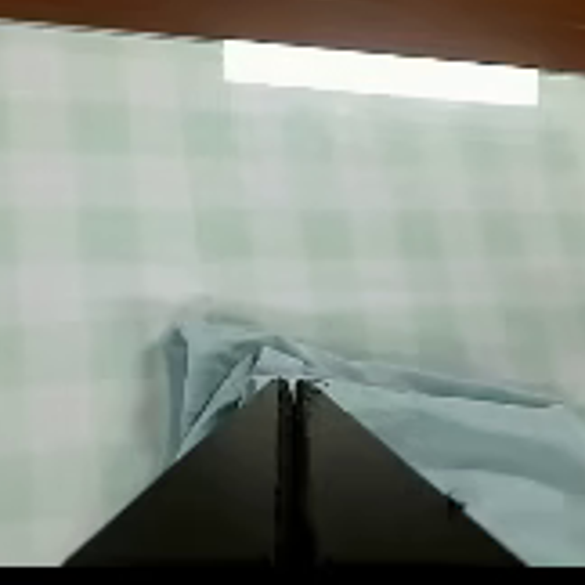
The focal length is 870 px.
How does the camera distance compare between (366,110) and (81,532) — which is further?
(366,110)

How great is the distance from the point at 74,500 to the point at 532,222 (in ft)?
1.326

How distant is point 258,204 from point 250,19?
0.456 feet

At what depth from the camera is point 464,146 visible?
67.8 cm

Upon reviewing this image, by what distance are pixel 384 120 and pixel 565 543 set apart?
13.15 inches

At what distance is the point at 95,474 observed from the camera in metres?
0.502

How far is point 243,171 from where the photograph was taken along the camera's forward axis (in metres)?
0.597

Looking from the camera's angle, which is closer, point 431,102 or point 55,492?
point 55,492

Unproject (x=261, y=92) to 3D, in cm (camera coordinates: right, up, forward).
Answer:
(-2.2, 14.4, 62.1)

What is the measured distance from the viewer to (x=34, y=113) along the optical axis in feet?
1.815

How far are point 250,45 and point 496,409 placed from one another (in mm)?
318

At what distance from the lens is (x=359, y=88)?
2.150 feet

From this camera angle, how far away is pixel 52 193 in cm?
54.3

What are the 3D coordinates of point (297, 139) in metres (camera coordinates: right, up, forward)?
(0.004, 0.110, 0.622)

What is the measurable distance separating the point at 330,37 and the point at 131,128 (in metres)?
0.177

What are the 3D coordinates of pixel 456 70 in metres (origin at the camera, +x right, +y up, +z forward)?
(0.133, 0.180, 0.697)

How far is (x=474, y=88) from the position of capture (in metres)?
0.699

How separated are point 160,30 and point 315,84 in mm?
119

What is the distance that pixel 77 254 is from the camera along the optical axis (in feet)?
1.762

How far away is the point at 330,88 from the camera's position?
0.645m

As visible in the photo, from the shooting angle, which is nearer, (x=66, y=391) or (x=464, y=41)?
(x=66, y=391)
